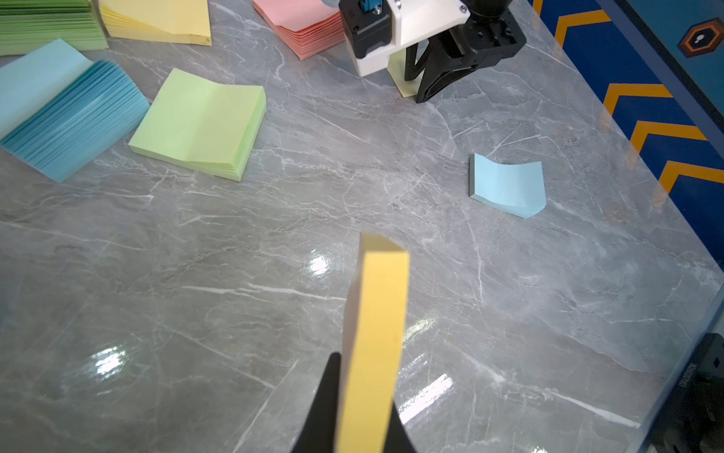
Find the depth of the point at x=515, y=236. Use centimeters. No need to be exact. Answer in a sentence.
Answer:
The camera is separated from the point at x=515, y=236 by 28 cm.
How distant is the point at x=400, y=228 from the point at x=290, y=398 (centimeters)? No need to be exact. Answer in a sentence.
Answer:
A straight line from the point at x=290, y=398 to the point at x=400, y=228 would be 15 cm long.
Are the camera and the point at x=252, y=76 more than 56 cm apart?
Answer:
Nope
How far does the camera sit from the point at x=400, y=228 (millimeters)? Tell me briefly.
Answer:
The depth of the point at x=400, y=228 is 238 mm.
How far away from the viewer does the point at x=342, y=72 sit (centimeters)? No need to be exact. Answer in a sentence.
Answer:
From the viewpoint of this photo, the point at x=342, y=72 is 28 cm away.
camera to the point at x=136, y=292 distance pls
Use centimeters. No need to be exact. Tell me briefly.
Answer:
The depth of the point at x=136, y=292 is 16 cm.
